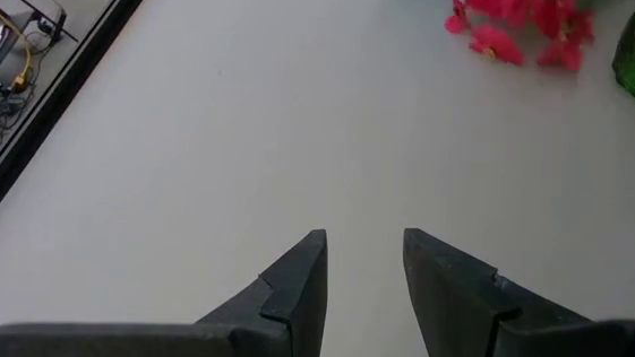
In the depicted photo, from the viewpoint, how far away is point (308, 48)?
319mm

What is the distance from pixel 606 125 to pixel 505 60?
0.253 ft

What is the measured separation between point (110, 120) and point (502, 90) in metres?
0.342

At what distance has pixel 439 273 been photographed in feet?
0.252

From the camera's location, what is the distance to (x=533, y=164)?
0.213 m

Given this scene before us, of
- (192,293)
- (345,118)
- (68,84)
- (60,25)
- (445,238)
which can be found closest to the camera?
(445,238)

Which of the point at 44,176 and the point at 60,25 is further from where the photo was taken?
the point at 60,25

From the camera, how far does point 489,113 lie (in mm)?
238

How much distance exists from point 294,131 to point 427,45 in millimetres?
121

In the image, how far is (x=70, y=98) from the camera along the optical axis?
391 mm

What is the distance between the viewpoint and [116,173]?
320 millimetres

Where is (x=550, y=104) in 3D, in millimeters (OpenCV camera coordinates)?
(148, -47, 227)

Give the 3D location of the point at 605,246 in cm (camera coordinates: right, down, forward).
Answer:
(14.9, 3.5, 18.2)

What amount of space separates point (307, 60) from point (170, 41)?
0.554 ft

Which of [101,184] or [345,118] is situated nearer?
[345,118]

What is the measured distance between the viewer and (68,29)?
2408 millimetres

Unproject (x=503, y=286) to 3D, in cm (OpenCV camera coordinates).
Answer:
(3.5, 2.0, 6.8)

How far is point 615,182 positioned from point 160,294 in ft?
0.943

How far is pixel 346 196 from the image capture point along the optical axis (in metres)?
0.242

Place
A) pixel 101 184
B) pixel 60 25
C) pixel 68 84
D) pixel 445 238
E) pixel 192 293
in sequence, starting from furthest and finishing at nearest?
pixel 60 25 → pixel 68 84 → pixel 101 184 → pixel 192 293 → pixel 445 238

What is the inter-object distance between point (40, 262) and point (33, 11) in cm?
289.2

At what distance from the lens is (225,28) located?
1.209 feet

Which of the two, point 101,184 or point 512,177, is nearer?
point 512,177
